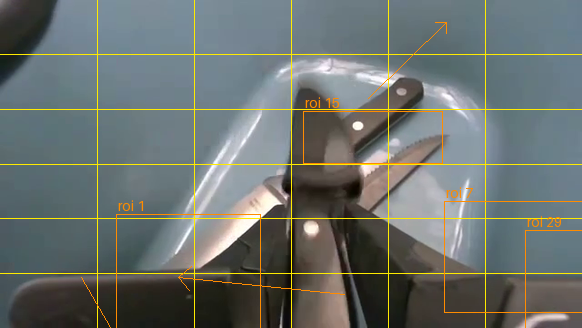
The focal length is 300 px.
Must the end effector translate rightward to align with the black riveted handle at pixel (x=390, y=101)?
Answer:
yes
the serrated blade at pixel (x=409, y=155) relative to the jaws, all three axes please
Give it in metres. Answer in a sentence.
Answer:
That's 0.057 metres to the right, 0.004 metres up and 0.064 metres forward.
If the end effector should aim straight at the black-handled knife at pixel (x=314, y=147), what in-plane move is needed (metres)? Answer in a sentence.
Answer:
Move 0.002 metres to the left and 0.023 metres up to align with the black-handled knife at pixel (x=314, y=147).
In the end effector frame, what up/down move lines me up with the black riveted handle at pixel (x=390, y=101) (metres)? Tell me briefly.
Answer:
Target offset 0.032 metres up.
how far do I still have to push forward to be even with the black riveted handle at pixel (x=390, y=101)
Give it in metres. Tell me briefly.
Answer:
0.080 metres or so.
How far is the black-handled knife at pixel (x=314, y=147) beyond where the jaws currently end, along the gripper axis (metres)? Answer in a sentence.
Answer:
That'd be 0.017 metres.
